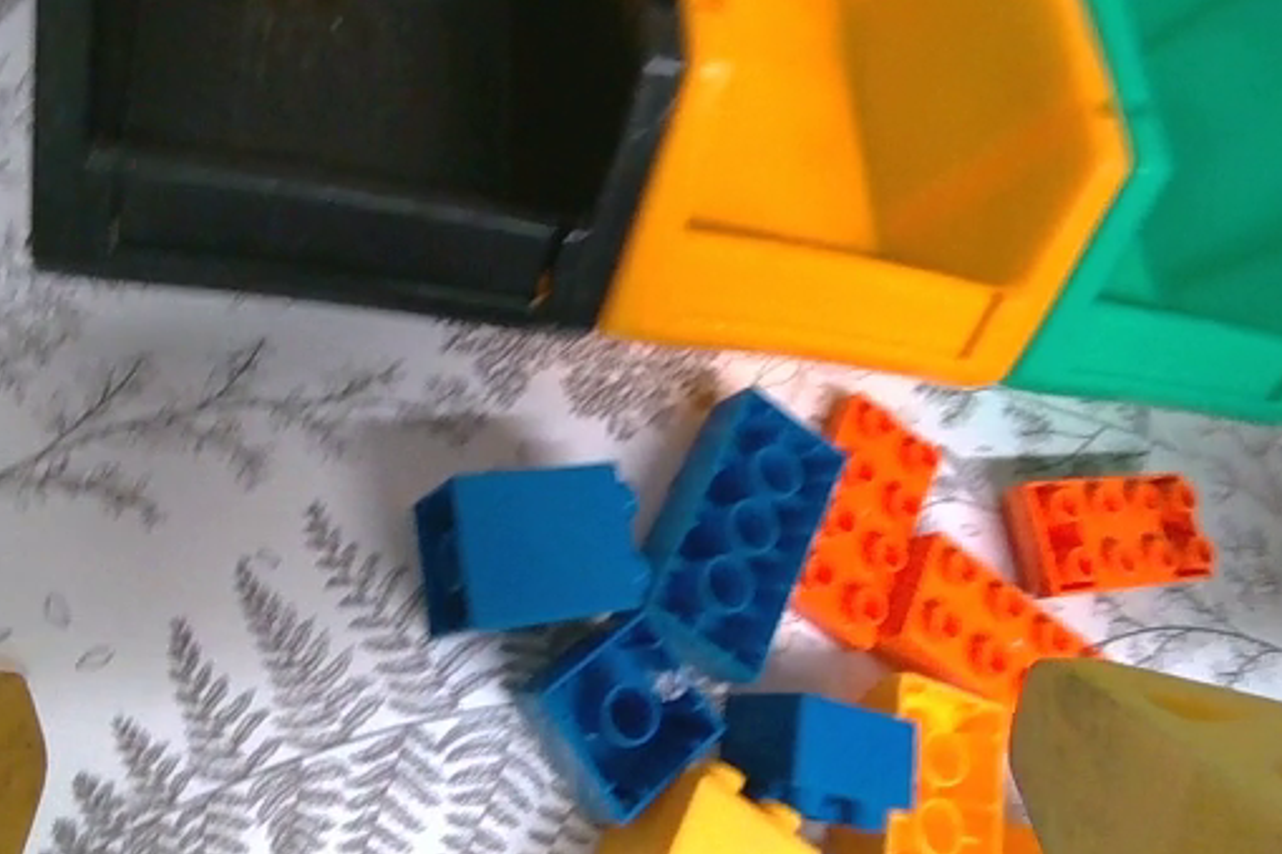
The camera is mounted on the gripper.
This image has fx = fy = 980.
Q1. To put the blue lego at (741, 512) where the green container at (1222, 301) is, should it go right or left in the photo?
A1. right

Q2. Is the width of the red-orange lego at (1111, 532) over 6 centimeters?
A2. No.

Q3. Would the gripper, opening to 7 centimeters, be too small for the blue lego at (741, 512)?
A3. No.

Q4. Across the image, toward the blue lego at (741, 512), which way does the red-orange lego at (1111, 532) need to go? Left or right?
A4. left

